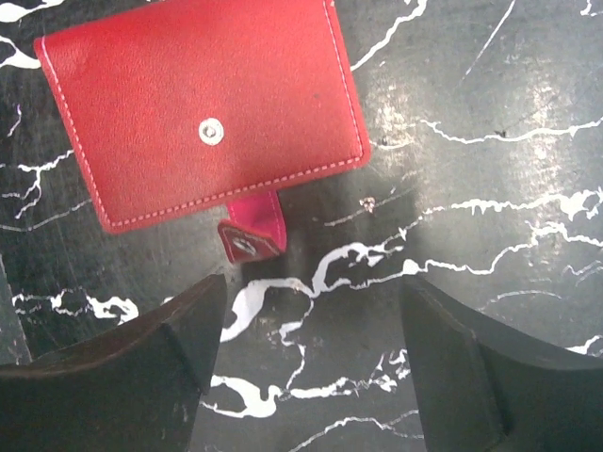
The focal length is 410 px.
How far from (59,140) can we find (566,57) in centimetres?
20.3

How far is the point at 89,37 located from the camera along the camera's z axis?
14.4 centimetres

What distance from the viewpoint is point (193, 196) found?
15.0 centimetres

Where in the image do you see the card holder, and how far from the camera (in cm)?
(200, 122), 14.4 cm

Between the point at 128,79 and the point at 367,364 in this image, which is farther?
the point at 367,364

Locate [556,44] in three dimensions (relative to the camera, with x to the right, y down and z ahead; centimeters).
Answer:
(9.6, -6.8, 14.9)

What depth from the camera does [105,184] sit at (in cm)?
15.3

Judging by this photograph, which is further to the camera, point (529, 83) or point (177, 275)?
point (177, 275)

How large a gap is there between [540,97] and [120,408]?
0.553ft

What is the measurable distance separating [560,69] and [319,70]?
93 millimetres

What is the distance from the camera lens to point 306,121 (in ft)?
0.46

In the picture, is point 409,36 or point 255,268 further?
point 255,268

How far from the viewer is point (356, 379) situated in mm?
179

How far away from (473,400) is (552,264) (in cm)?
10.6

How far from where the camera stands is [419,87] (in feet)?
0.51

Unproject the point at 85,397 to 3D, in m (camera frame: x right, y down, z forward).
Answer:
(-0.035, 0.028, 0.066)

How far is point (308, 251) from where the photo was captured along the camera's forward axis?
0.560 feet

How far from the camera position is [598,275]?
0.531 ft
